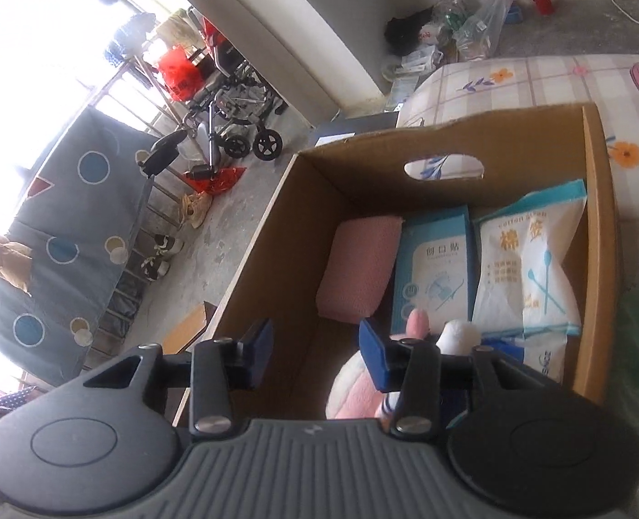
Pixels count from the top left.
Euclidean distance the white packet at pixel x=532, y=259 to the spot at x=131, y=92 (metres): 2.458
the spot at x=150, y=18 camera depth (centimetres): 148.3
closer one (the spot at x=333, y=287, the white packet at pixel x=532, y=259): white packet at pixel x=532, y=259
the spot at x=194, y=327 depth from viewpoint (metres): 1.143
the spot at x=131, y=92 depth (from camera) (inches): 73.3
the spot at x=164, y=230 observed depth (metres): 2.109
